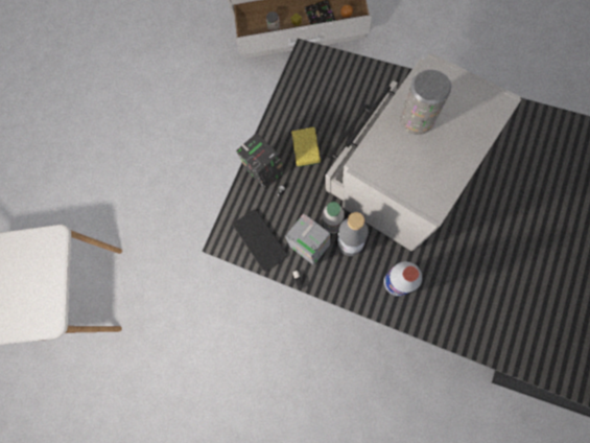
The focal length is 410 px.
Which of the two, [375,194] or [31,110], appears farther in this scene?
[31,110]

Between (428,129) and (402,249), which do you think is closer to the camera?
(428,129)

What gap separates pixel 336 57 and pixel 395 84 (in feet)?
0.795

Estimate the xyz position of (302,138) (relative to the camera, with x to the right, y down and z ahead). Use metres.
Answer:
(0.019, -0.216, 1.057)

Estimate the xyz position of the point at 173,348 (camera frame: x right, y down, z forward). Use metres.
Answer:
(-0.565, 0.591, 1.899)

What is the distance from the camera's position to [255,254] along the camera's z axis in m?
1.010

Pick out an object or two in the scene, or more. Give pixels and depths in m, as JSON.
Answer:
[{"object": "bottle", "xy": [403, 279], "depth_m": 0.831}, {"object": "box", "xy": [308, 238], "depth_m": 0.887}, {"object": "can", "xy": [425, 101], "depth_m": 0.686}]

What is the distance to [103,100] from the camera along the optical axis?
2270mm

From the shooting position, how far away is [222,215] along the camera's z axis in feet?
3.448

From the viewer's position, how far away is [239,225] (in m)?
1.032

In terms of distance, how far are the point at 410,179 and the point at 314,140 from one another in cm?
34.6

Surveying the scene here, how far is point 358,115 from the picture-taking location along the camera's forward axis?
101.3 cm

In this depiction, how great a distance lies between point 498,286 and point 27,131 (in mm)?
2472

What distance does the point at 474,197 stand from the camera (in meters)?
1.008

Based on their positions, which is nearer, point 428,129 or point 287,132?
point 428,129

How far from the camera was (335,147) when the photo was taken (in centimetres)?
99.7

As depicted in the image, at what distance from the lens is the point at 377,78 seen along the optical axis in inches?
43.71

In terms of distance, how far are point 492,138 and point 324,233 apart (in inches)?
14.77
